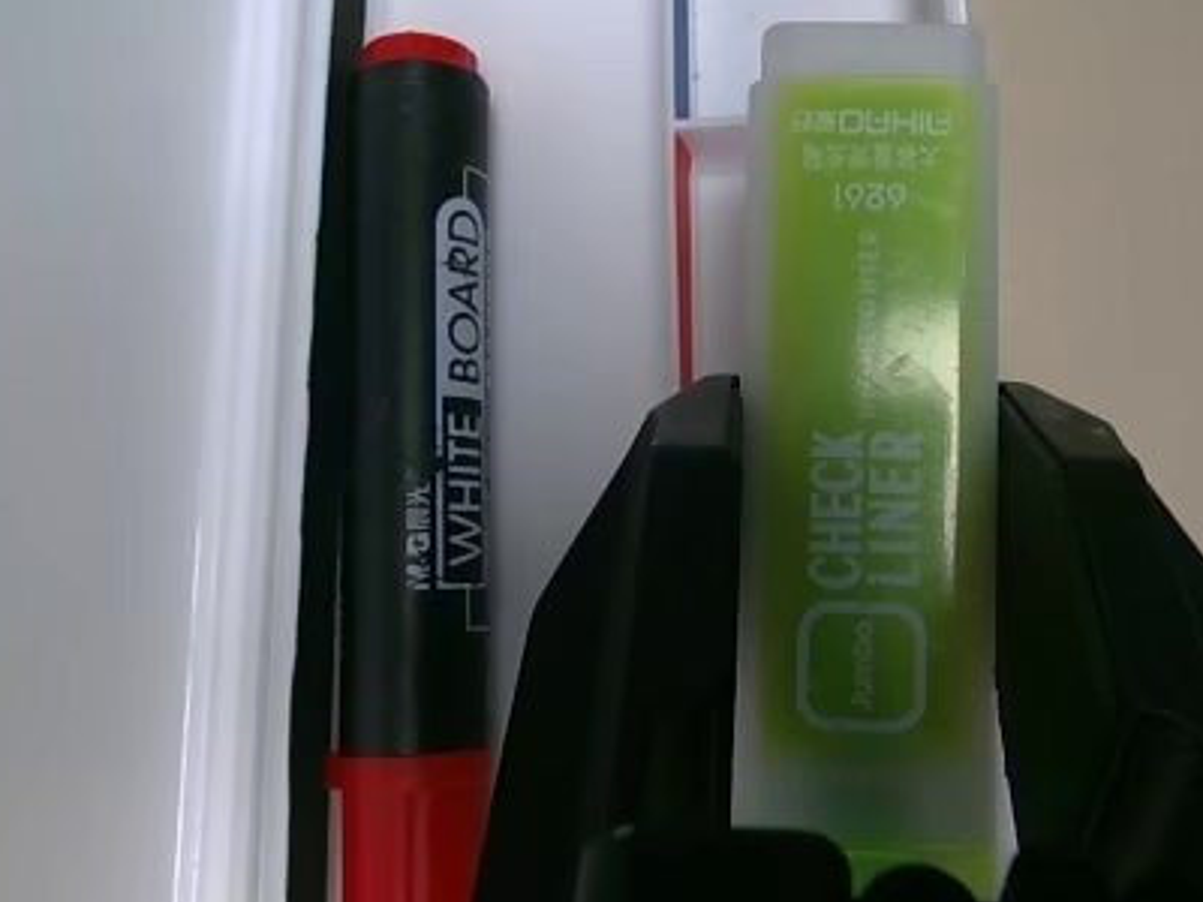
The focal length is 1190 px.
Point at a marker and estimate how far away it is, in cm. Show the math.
Location: (413, 659)
Endpoints: (344, 538), (485, 538)
Apparent size = 485 - 344 = 141 px
Real size ≈ 1.7 cm
Depth = focal length × real size / apparent size = 1190 × 1.7 / 141 = 14.3 cm
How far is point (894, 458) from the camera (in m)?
0.106
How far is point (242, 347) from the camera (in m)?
0.151
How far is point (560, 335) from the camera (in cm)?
16.0
